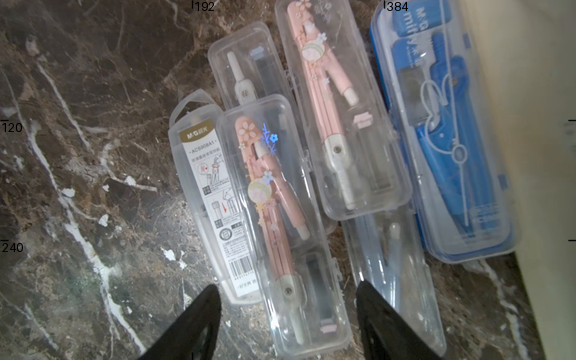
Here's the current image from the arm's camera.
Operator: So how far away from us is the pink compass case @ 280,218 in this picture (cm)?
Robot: About 11.5 centimetres.
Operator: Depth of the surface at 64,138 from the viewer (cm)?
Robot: About 16.7 centimetres.
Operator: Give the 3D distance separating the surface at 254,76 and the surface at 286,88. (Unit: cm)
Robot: About 2.5 centimetres.
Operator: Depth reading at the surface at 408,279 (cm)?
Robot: About 12.9 centimetres.
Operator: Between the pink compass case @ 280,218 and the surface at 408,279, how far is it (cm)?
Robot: About 9.1 centimetres.
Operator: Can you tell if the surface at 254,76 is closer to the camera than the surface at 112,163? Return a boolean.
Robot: True
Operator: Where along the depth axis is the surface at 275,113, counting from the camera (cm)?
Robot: About 11.5 centimetres.
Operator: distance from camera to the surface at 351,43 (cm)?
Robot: About 11.9 centimetres.
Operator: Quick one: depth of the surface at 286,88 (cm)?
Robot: About 13.2 centimetres.
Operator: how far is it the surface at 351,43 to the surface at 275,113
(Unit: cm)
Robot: About 6.0 centimetres.
